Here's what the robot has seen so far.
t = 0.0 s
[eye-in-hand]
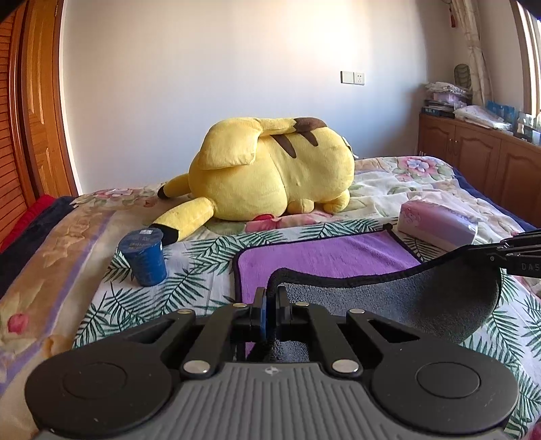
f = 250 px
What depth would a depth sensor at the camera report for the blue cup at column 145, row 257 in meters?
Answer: ~0.307 metres
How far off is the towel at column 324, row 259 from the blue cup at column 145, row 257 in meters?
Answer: ~0.257 metres
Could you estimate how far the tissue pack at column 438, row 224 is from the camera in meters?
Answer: ~0.376 metres
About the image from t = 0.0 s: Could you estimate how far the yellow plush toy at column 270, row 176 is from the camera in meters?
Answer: ~0.517 metres
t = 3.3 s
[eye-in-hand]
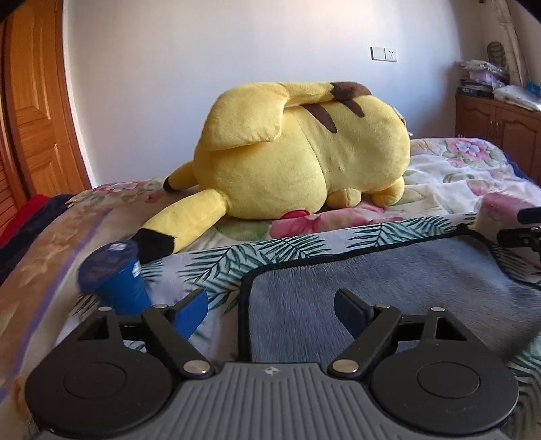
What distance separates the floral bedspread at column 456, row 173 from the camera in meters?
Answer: ~0.510 metres
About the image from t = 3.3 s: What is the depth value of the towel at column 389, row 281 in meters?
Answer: ~0.220 metres
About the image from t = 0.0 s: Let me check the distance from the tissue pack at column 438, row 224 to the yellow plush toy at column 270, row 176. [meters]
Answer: ~0.344 metres
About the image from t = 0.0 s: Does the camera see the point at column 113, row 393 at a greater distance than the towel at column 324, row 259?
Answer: no
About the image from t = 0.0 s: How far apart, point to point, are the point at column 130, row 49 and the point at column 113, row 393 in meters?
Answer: ~1.729 metres
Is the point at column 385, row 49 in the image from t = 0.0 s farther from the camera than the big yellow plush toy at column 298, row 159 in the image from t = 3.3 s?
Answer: yes
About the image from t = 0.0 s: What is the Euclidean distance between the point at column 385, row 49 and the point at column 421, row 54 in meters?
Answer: ~0.342 metres
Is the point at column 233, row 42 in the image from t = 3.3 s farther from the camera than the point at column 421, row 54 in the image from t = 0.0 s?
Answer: no
